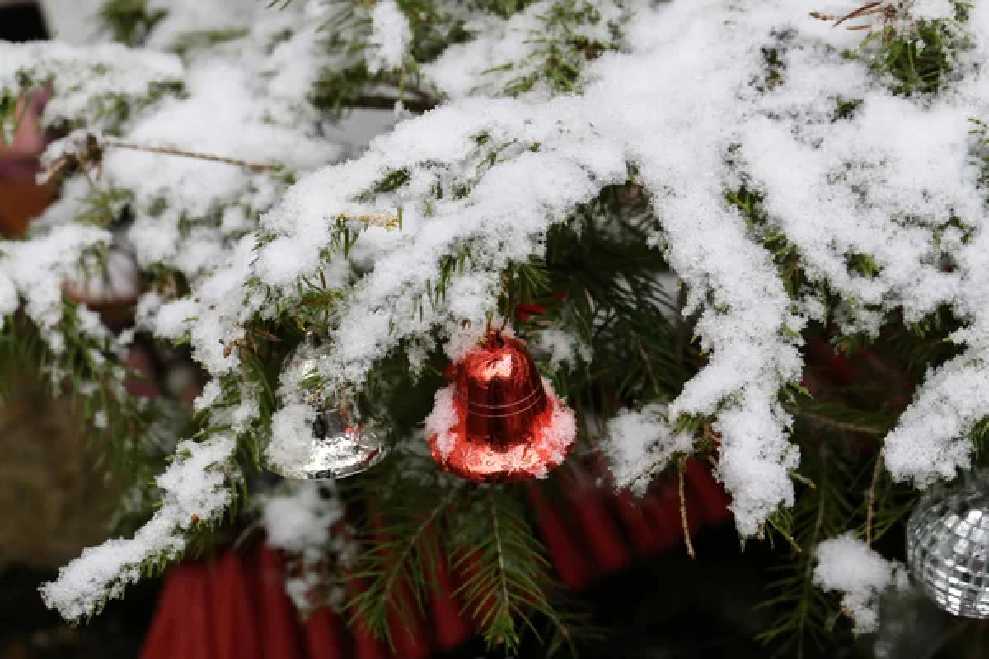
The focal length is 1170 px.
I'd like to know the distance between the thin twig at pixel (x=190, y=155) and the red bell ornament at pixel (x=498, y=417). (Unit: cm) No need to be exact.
Estimated: 17 cm.

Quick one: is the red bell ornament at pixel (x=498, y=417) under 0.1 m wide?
Yes

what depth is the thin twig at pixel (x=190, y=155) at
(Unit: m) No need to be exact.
Approximately 0.47 m.

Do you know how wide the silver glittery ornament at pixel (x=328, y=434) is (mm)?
It measures about 53 mm.

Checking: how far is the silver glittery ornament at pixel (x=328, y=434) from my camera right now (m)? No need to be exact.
Depth: 0.42 m.

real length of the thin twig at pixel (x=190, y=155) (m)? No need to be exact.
It measures roughly 0.07 m.

